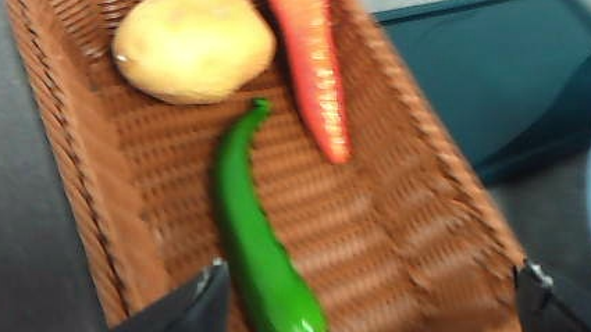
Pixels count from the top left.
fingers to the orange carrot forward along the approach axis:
25.9 centimetres
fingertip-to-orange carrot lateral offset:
4.1 centimetres left
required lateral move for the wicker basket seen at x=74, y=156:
Left
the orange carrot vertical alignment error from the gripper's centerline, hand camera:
0.2 centimetres up
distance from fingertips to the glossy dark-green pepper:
19.1 centimetres
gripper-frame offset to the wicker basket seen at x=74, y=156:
13.6 centimetres left, 2.9 centimetres down, 15.4 centimetres forward
